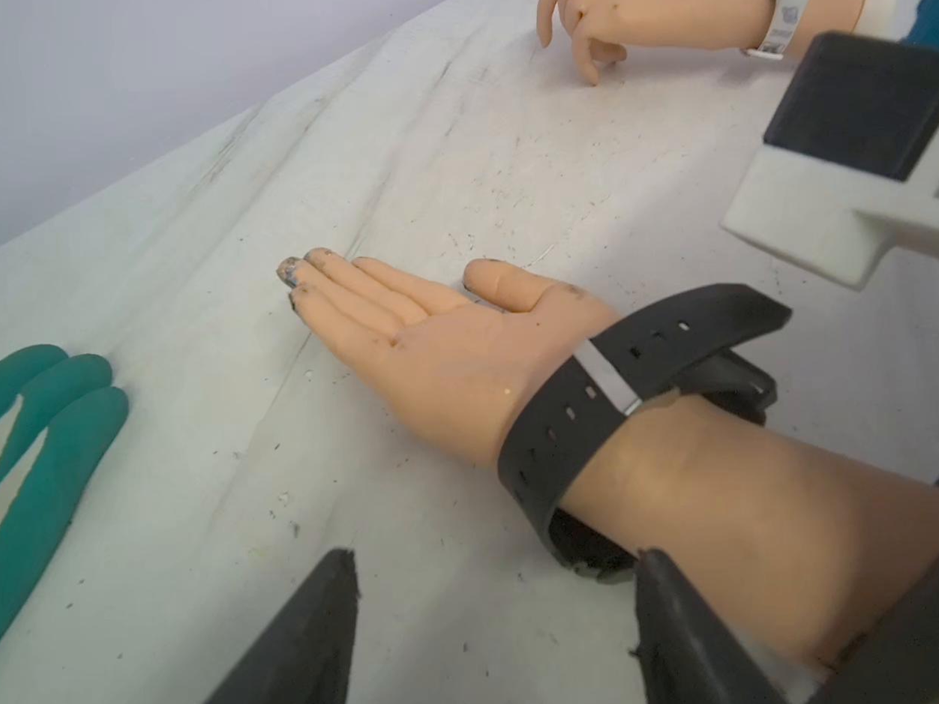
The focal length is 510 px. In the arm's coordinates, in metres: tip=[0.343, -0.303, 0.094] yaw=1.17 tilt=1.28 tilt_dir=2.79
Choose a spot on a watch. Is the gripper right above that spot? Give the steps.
Watch: at (601, 393)
Spot straight below the gripper: (548, 674)
Error right in the picture ≈ 0.024 m
Error up in the picture ≈ 0.040 m
Picture right, in the arm's axes = (cos(yaw), sin(yaw)) = (cos(1.17), sin(1.17)) = (0.390, 0.921)
Picture up, in the arm's axes = (-sin(yaw), cos(yaw)) = (-0.921, 0.390)
Move = error right × picture right + error up × picture up = 0.024 × (0.390, 0.921) + 0.040 × (-0.921, 0.390) = (-0.027, 0.038) m
New position = tip + move = (0.343, -0.303) + (-0.027, 0.038) = (0.316, -0.265) m
Length of the move = √((-0.027)² + 0.038²) = 0.047 m
Lined up (within 0.02 m)? 0.047 ≥ 0.02, so no
